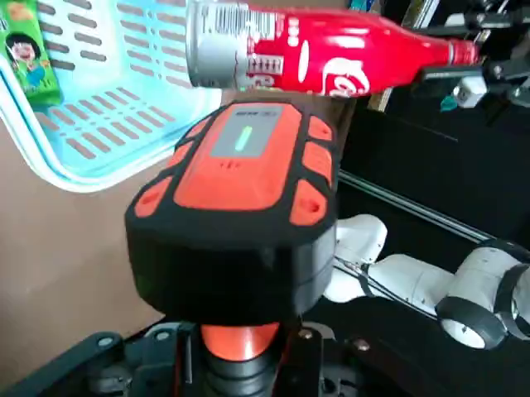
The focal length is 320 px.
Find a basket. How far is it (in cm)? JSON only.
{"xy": [117, 51], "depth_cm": 45.9}
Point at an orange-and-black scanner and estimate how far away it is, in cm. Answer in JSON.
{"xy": [230, 231], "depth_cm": 8.0}
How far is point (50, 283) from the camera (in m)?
0.54
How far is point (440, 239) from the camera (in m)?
1.32
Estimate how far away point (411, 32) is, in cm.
19.4
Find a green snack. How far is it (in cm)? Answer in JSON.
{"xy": [22, 49], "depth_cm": 35.3}
